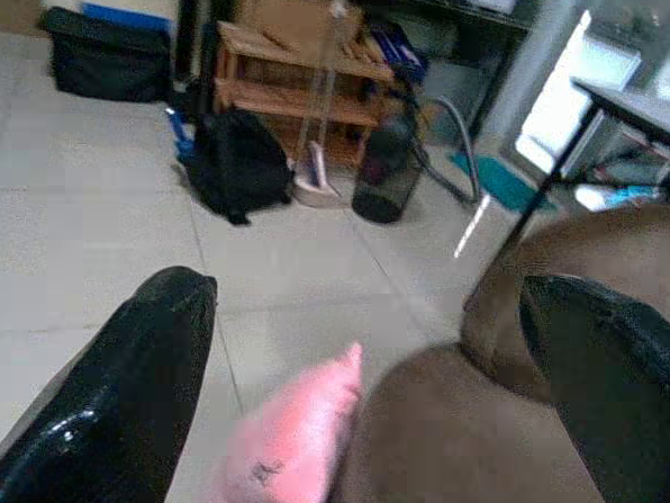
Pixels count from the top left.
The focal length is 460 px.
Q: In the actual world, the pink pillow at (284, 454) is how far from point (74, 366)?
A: 57.1 cm
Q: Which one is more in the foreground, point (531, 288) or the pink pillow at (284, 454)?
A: point (531, 288)
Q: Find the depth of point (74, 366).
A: 6.2 cm
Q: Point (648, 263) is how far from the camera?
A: 60.3 cm
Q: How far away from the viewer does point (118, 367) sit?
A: 6.2 cm
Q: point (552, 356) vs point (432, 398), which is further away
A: point (432, 398)
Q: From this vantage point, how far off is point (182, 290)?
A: 8.3 cm
